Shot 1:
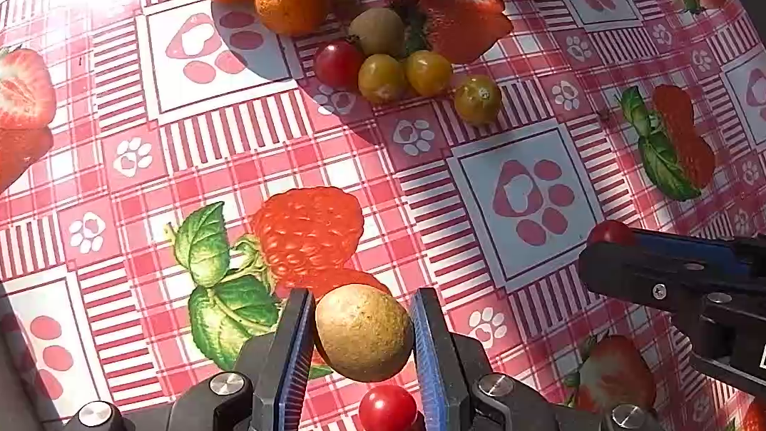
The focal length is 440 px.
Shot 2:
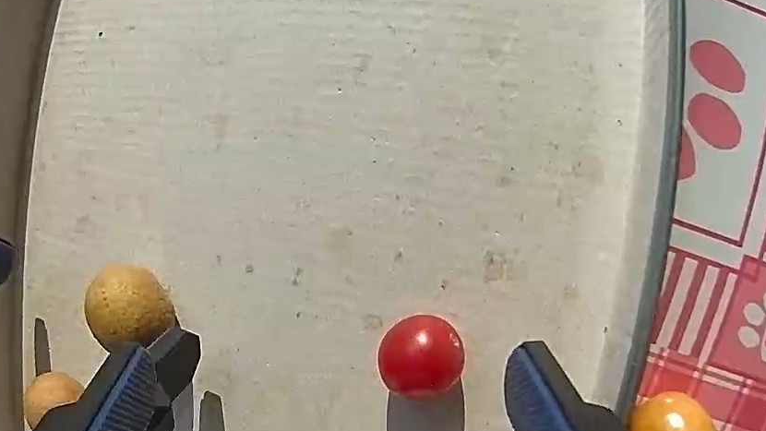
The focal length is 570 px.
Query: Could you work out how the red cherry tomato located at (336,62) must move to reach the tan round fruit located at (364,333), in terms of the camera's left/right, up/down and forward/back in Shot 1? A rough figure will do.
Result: 1 cm to the right, 9 cm down, 8 cm back
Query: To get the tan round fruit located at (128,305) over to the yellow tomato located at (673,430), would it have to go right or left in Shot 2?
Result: Right
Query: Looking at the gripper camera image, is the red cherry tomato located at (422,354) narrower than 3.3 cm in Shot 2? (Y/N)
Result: Y
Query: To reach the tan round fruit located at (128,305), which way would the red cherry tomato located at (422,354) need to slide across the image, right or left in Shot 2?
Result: Left
